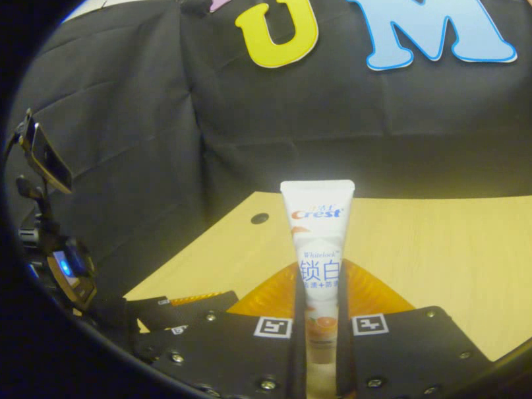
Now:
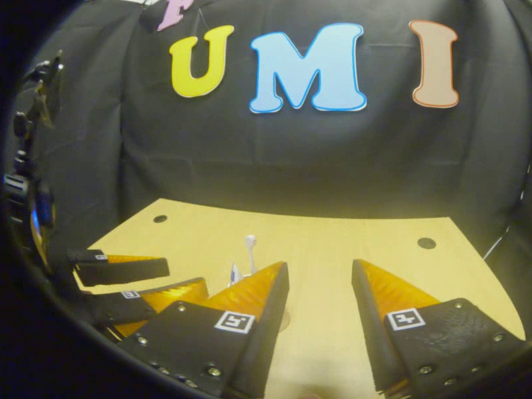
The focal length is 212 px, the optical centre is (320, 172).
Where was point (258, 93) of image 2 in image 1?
[375, 48]
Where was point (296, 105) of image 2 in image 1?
[433, 56]
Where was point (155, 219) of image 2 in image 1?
[253, 220]
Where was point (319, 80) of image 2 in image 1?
[453, 28]
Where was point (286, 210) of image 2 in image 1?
[429, 193]
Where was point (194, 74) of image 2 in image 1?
[278, 41]
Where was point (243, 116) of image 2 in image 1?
[357, 79]
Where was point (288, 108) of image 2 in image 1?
[422, 61]
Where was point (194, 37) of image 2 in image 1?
[263, 4]
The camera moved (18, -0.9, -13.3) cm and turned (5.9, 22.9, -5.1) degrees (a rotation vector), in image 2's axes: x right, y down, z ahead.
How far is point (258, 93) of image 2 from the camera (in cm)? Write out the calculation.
In image 1: (375, 48)
Lens distortion: too large to triangulate
Depth ≈ 62.1 cm
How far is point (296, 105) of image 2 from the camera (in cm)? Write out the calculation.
In image 1: (433, 56)
Lens distortion: too large to triangulate
Depth ≈ 60.1 cm
